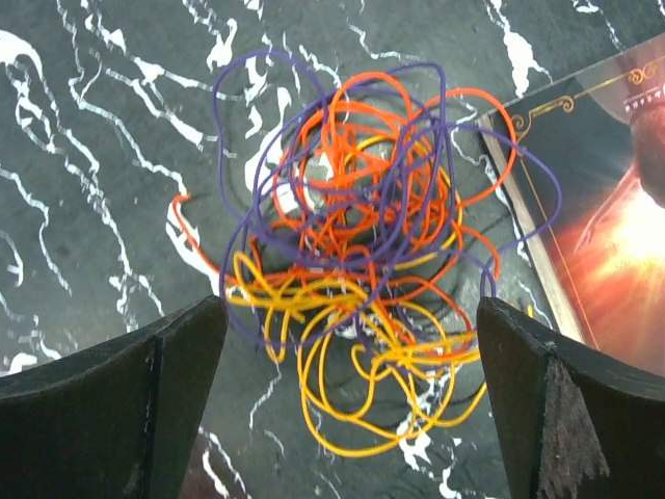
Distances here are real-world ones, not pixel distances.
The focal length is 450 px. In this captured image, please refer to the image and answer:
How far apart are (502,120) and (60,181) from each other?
206 mm

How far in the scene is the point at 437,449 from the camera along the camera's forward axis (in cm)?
22.8

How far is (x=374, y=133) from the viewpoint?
0.21 metres

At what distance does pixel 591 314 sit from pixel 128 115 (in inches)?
9.20

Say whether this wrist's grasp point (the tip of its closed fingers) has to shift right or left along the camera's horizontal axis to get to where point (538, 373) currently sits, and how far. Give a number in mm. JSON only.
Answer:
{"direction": "right", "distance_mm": 38}

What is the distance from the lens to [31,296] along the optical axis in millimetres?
233

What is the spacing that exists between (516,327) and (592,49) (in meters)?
0.16

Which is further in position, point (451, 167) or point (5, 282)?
point (5, 282)

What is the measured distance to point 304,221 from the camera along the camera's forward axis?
0.708 feet

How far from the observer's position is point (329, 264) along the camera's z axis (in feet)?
0.69

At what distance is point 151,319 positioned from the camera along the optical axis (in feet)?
0.76

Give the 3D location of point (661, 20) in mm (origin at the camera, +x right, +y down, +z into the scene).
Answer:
(151, -105, 193)

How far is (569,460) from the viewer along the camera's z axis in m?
0.08

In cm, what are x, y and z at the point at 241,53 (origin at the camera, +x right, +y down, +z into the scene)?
(-4.1, -9.0, 21.1)

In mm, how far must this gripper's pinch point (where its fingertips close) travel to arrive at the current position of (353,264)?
63

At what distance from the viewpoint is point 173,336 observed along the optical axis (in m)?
0.11

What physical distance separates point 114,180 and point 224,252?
6.2cm

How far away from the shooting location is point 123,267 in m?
0.23

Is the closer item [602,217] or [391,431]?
[602,217]

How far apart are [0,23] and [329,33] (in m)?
0.15

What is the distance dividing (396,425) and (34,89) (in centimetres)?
23.7

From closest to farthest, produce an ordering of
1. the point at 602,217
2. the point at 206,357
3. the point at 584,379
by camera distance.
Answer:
the point at 584,379 < the point at 206,357 < the point at 602,217

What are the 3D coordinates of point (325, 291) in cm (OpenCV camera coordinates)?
(-0.3, 2.1, 22.2)

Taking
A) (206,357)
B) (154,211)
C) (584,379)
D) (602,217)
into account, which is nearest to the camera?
(584,379)

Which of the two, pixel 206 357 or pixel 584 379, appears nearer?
pixel 584 379

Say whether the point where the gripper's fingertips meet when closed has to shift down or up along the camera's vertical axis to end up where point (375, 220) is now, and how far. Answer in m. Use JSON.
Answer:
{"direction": "up", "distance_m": 0.032}

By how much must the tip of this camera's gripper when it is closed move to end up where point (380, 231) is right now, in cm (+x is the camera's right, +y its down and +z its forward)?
(1.7, -2.7, 5.6)
